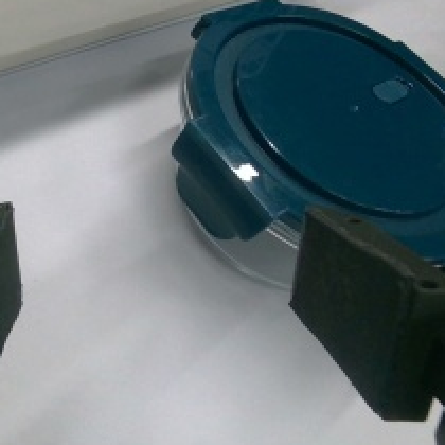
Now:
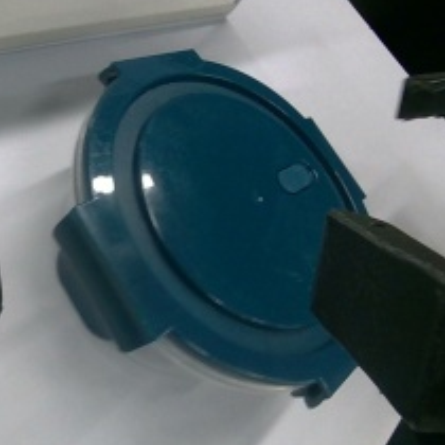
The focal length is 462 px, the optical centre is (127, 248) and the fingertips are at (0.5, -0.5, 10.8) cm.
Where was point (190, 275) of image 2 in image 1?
[301, 172]
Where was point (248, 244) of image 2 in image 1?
[352, 146]
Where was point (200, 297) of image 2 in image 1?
[312, 191]
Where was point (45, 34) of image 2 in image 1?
[139, 22]
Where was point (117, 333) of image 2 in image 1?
[238, 225]
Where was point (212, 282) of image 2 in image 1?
[323, 178]
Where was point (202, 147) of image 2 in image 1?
[294, 73]
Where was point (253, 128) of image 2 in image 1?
[341, 53]
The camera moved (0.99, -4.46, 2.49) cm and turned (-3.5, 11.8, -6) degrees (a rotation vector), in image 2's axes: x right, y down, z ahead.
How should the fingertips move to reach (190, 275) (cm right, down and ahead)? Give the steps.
Match in image 1: (301, 172)
Lens distortion: small
Corrected for the turn = (301, 172) rotated by (3.5, -11.8, 6) degrees = (208, 161)
Shift in y = 161 - 275 = -114 px
Pixels from centre = 161 - 248 = -87 px
Depth = (focal length * move down - pixels from centre * move ahead) / shift = (462 * (-4.46) - (-87) * 2.49) / (-114) = (-2060.52 - (-216.63)) / (-114) = -1843.89 / (-114) = 16.2 cm
Right of the camera = (x - centre x) * depth / focal length = (190 - 127) * 16.2 / 462 = 2.2 cm
Down from the camera = (y - centre y) * depth / focal length = (275 - 248) * 16.2 / 462 = 0.9 cm
From the fingertips = (right, down, depth) - fingertips = (2.2, 0.9, 16.2) - (0.5, -0.5, 10.8) = (1.7, 1.4, 5.4) cm
If I closed now, would that point be between the fingertips? no
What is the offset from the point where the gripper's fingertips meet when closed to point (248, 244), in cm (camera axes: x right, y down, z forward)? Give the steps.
Match in image 1: (352, 146)
Lens distortion: small
Corrected for the turn = (352, 146) rotated by (3.5, -11.8, 6) degrees = (256, 143)
Shift in y = 143 - 244 = -101 px
Pixels from centre = 143 - 248 = -105 px
Depth = (focal length * move down - pixels from centre * move ahead) / shift = (462 * (-4.46) - (-105) * 2.49) / (-101) = (-2060.52 - (-261.45)) / (-101) = -1799.07 / (-101) = 17.8 cm
Right of the camera = (x - centre x) * depth / focal length = (248 - 127) * 17.8 / 462 = 4.7 cm
Down from the camera = (y - centre y) * depth / focal length = (244 - 248) * 17.8 / 462 = -0.2 cm
From the fingertips = (right, down, depth) - fingertips = (4.7, -0.2, 17.8) - (0.5, -0.5, 10.8) = (4.2, 0.3, 7.0) cm
If I closed now, would that point be between the fingertips? no
